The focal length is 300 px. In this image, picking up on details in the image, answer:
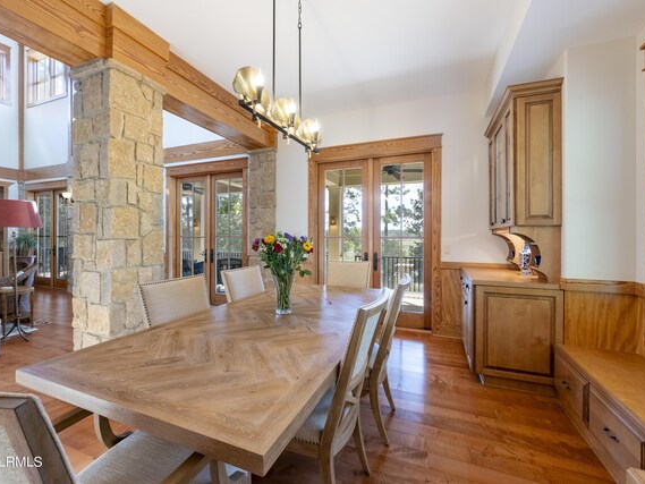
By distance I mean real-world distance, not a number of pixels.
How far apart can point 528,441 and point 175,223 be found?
17.7 feet

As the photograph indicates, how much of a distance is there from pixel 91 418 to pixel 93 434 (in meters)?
0.23

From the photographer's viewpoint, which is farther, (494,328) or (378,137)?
(378,137)

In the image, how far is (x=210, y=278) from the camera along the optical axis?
199 inches

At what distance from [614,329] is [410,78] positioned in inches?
114

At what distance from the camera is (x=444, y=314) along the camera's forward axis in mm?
3705

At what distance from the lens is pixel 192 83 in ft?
9.90

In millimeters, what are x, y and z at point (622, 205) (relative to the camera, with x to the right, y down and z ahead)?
(2149, -260, 2223)

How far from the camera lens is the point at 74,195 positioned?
7.50ft

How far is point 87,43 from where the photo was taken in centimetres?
207

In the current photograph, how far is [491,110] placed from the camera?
3404mm

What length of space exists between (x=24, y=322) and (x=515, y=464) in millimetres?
5720

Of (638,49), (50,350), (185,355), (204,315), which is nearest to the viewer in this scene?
(185,355)

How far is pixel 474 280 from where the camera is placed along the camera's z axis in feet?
8.44

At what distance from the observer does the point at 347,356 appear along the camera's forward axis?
117 cm

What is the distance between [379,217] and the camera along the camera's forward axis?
4.09 metres

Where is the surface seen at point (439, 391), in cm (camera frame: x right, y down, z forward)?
(93, 119, 243)

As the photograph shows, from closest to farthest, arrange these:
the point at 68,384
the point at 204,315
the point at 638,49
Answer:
the point at 68,384 < the point at 204,315 < the point at 638,49

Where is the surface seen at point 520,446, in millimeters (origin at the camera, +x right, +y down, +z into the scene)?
(1170, 1206, 1819)

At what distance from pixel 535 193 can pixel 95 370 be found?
3.04 metres

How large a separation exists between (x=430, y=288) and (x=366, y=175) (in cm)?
171

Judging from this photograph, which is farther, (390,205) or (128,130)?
(390,205)

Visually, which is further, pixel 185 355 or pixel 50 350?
pixel 50 350
